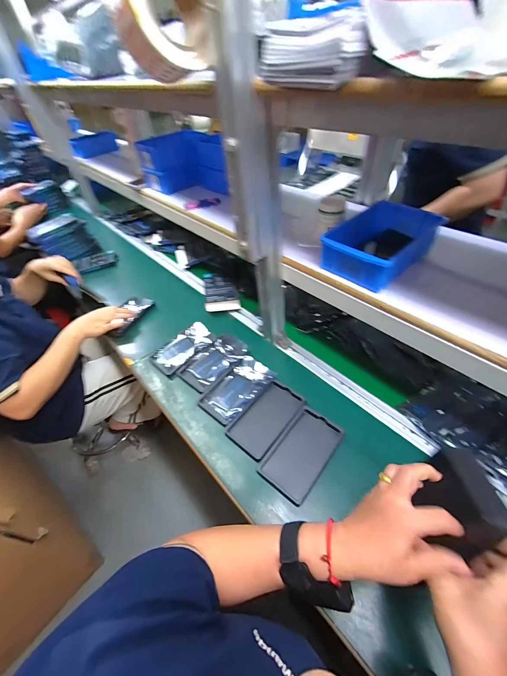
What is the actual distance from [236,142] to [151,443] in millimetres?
1233

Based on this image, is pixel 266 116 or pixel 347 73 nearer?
pixel 347 73

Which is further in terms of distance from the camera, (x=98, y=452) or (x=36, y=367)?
(x=98, y=452)

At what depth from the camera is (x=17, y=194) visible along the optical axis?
1.384 metres

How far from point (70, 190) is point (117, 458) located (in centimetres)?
136.5

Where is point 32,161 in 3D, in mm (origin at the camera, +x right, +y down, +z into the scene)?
(-1249, -1000, 1571)

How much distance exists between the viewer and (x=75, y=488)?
1191 mm

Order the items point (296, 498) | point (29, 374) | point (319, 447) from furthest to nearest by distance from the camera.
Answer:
point (29, 374)
point (319, 447)
point (296, 498)

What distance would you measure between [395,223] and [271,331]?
13.28 inches

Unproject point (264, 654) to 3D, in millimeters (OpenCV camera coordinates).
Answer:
(9, 253, 222)

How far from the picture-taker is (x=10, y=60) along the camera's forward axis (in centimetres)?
94.1

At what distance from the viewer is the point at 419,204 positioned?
0.976 metres

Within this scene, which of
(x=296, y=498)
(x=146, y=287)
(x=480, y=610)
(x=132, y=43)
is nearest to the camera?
(x=480, y=610)

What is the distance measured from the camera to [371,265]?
436mm

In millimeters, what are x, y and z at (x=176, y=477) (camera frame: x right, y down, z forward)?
(-339, 617, 1228)

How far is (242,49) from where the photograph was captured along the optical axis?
0.323 metres

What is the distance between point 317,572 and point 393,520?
0.097m

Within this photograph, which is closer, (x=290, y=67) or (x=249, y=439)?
(x=290, y=67)

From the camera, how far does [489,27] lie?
1.237 feet

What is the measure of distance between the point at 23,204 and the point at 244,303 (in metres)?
1.362

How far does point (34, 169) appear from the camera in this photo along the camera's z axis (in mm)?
1588

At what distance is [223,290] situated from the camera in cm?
84.7

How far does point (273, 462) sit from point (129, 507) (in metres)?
1.055
